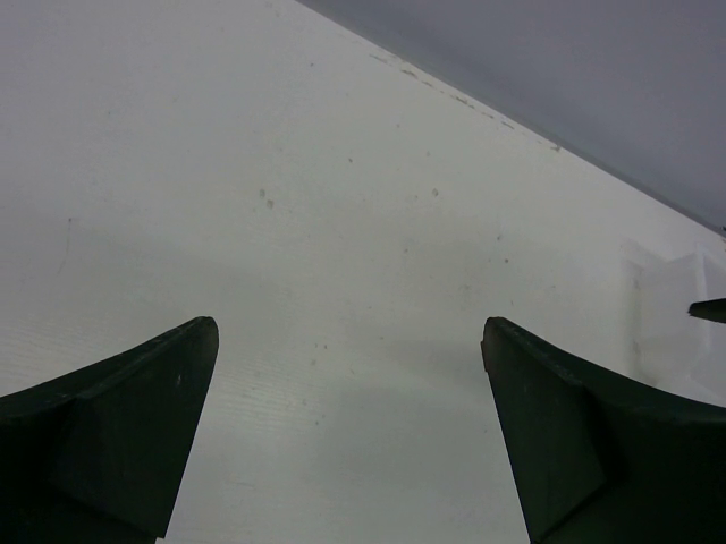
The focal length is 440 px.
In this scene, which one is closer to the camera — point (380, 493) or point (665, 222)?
point (380, 493)

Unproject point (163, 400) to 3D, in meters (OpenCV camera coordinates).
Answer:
(-0.053, 0.032, 0.112)

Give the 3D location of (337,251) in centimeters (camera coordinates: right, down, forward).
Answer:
(-2.9, -2.2, 39.0)

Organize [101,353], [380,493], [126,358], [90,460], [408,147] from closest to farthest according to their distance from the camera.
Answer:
[90,460], [126,358], [101,353], [380,493], [408,147]

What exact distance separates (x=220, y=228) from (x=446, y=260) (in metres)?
0.218

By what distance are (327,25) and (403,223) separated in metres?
0.235

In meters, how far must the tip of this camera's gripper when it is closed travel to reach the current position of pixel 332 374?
0.212

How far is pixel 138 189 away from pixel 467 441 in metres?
0.339

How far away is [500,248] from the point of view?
19.10 inches

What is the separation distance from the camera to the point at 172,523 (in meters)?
0.272

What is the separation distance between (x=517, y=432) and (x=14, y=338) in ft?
0.973

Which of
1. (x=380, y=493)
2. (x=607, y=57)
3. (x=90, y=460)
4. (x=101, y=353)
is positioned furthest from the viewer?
(x=607, y=57)

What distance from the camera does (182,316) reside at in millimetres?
314

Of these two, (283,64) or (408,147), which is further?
(408,147)

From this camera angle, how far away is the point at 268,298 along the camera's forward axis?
34.7 centimetres

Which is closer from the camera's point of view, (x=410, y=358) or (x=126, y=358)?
(x=126, y=358)

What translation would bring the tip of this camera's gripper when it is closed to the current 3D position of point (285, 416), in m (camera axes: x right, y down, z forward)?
(-0.054, 0.079, 0.176)

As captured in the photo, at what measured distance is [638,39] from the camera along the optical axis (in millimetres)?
487

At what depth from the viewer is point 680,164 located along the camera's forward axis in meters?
0.645

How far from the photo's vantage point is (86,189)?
312mm

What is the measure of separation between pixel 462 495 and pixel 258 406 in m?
0.189

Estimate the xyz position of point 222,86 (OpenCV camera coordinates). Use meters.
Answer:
(-0.131, -0.168, 0.389)

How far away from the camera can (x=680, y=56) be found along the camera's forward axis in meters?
0.500

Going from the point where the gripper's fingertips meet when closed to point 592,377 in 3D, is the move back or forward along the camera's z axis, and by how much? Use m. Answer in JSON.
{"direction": "back", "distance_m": 0.058}

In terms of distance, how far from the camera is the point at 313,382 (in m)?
0.342

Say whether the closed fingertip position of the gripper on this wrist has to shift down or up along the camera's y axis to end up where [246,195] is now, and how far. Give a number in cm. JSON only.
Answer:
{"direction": "up", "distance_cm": 9.1}

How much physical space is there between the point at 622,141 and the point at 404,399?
50.1cm
